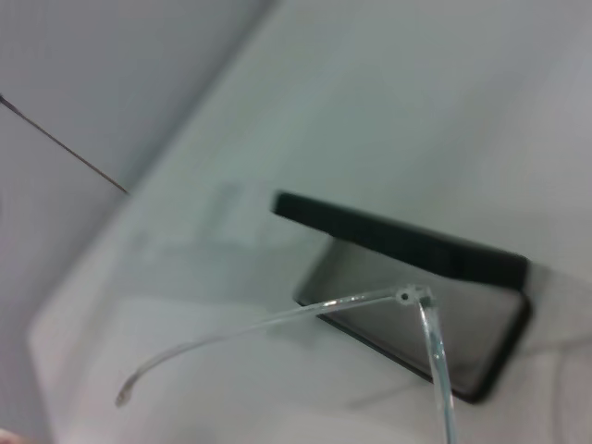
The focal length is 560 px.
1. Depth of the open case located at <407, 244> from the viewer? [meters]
0.287 meters from the camera.
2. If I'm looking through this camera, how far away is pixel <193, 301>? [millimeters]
Depth: 522 millimeters.
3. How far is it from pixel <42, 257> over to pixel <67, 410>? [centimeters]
Around 27.4 centimeters, point to point.
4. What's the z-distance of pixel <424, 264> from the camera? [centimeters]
The depth is 27.6 centimeters.
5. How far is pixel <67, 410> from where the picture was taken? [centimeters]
55.3 centimeters.
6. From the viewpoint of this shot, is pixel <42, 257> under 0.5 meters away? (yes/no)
no
